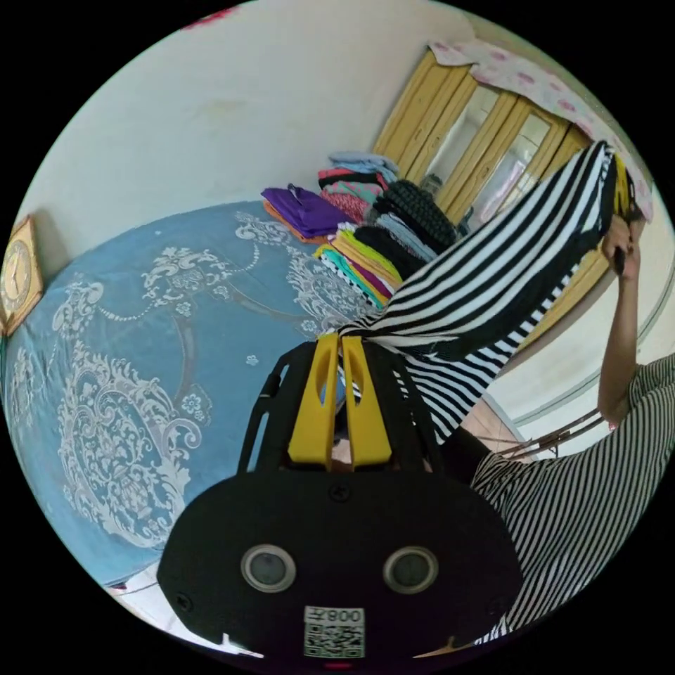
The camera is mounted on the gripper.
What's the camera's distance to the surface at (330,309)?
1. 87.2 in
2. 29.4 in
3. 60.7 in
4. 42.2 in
2
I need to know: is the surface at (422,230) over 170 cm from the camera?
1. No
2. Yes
1
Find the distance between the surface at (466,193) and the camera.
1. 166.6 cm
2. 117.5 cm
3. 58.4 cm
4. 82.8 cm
2
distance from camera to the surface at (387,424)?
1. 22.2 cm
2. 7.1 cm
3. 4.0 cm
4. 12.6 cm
2
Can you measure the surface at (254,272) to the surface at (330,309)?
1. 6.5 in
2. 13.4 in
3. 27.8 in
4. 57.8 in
2
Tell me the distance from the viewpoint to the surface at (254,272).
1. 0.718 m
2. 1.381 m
1
